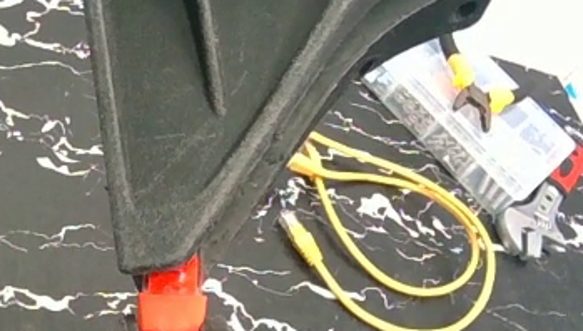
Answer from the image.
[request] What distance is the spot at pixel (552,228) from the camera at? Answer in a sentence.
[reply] From the viewpoint of this photo, the spot at pixel (552,228) is 71.8 cm away.
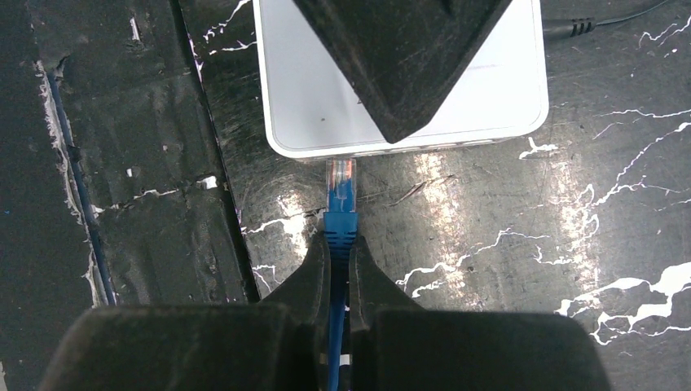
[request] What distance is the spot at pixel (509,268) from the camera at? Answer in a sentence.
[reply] From the viewpoint of this photo, the spot at pixel (509,268) is 15.0 cm away.
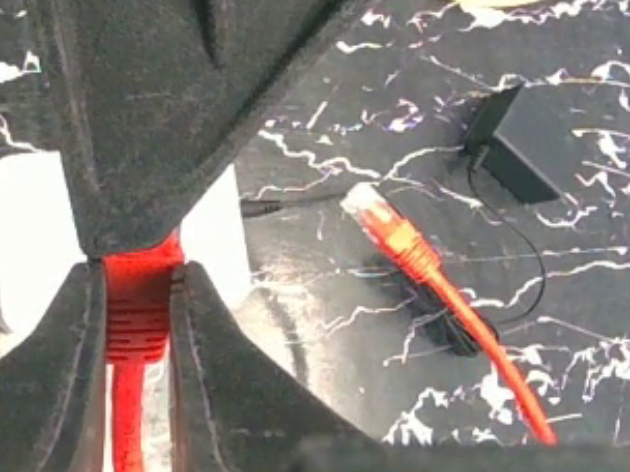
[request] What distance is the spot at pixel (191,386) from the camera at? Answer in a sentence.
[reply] From the viewpoint of this photo, the spot at pixel (191,386) is 9.3 cm away.
